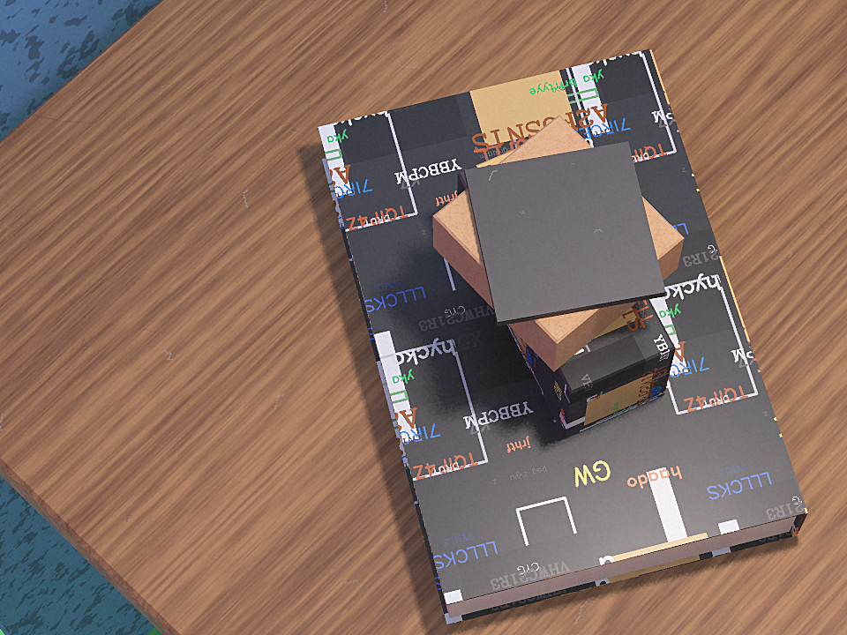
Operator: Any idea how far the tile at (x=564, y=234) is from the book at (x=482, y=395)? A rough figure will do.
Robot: 3 in
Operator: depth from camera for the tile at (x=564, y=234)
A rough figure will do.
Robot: 30 in
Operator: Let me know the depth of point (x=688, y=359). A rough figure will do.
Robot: 33 in
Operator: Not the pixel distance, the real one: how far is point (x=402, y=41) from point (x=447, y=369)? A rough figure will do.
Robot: 6 in
